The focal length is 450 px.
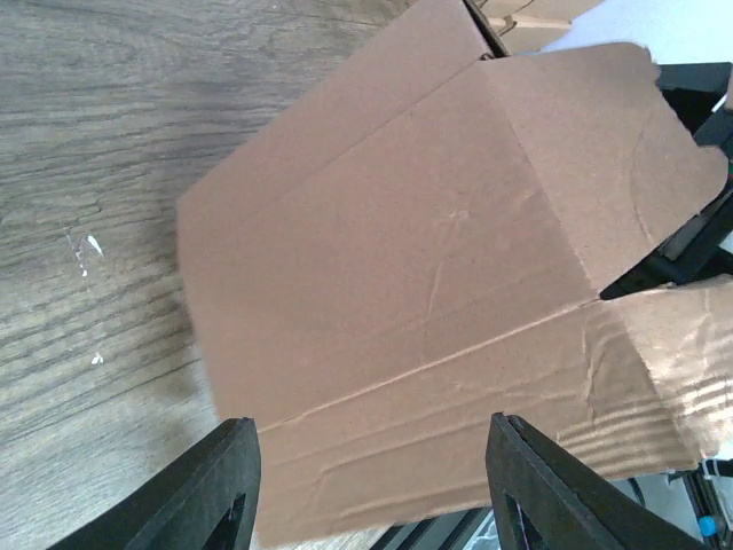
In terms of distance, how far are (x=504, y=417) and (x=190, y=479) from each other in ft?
0.199

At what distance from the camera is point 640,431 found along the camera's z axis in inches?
4.52

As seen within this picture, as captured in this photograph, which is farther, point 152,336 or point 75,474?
point 152,336

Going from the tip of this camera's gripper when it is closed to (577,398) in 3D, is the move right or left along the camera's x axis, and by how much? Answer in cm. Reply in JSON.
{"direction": "right", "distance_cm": 5.6}

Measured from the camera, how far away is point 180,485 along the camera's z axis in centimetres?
6.5

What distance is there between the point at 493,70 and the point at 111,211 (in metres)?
0.222

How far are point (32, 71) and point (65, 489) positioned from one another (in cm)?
22.3

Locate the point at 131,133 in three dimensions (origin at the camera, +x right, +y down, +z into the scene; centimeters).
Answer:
(-14.8, -8.9, 27.4)

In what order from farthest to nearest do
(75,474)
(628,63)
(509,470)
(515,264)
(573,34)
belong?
(573,34) → (75,474) → (628,63) → (515,264) → (509,470)

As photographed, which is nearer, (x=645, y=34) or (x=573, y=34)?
(x=645, y=34)

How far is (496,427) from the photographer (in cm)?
9.3

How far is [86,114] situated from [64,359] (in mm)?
141

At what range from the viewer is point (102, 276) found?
24.8 cm

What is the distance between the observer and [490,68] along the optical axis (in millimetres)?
147

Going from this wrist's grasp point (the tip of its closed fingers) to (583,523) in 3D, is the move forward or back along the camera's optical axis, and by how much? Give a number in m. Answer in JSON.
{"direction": "back", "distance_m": 0.037}

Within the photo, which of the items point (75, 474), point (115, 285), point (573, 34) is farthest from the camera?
point (573, 34)

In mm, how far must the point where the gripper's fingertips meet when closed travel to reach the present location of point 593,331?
67

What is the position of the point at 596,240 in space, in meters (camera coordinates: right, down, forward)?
(0.063, -0.011, 0.125)

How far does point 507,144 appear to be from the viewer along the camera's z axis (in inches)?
5.43

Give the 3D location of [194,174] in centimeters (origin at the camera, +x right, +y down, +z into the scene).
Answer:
(-11.7, -6.9, 29.5)

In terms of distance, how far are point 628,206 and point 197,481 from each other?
0.429ft

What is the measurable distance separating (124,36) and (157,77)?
30 mm

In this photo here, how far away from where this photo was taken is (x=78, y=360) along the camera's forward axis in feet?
0.763

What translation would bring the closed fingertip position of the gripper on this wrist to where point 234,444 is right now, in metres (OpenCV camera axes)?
(-0.027, -0.003, -0.010)

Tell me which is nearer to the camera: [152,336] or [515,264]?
[515,264]

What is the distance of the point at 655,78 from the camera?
15.4 centimetres

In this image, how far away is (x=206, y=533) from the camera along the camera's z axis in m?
0.073
